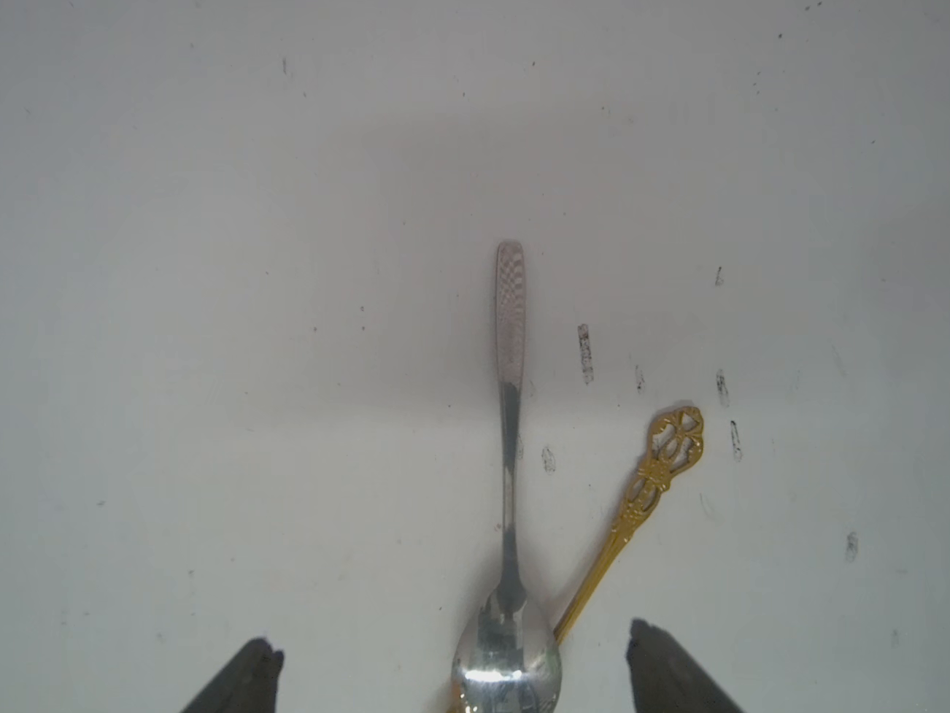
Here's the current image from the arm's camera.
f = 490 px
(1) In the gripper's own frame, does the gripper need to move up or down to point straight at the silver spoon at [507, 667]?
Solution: Down.
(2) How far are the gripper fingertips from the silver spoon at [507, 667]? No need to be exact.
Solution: 10 cm.
